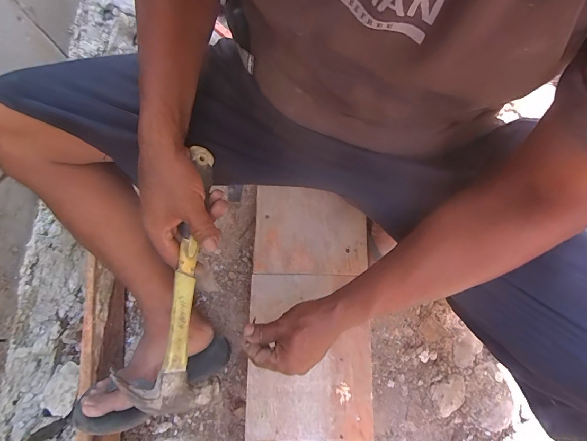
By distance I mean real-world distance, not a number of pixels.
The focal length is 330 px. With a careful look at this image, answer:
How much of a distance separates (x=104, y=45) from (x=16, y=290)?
1.865ft

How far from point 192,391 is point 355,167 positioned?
312 millimetres

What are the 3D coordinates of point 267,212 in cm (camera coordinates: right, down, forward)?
(-4.1, -1.2, 53.0)

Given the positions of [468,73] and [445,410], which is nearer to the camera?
[468,73]

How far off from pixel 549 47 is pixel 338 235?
38.4 centimetres

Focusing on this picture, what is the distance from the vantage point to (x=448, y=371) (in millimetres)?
591

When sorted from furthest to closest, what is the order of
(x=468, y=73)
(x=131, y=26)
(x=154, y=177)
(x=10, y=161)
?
(x=131, y=26) > (x=10, y=161) > (x=154, y=177) > (x=468, y=73)

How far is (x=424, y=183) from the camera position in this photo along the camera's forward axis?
35.6cm

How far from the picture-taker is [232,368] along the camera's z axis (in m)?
0.603

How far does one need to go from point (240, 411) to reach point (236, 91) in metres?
0.528

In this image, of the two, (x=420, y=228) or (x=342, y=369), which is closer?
(x=420, y=228)

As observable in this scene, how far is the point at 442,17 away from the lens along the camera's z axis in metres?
0.181

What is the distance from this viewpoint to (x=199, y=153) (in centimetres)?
36.0

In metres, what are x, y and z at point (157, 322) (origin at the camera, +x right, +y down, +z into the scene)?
(-0.217, 0.162, 0.522)

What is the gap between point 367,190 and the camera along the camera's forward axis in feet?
1.267

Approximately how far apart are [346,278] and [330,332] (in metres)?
0.155

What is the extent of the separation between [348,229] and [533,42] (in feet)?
1.267

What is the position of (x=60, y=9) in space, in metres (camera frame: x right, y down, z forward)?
(-0.490, -0.442, 0.689)

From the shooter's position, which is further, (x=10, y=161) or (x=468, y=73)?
(x=10, y=161)

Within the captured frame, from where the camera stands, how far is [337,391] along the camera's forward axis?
471 millimetres

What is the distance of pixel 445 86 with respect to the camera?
0.225 m

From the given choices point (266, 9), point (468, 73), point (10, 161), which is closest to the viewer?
point (468, 73)

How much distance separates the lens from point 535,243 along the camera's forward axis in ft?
0.836
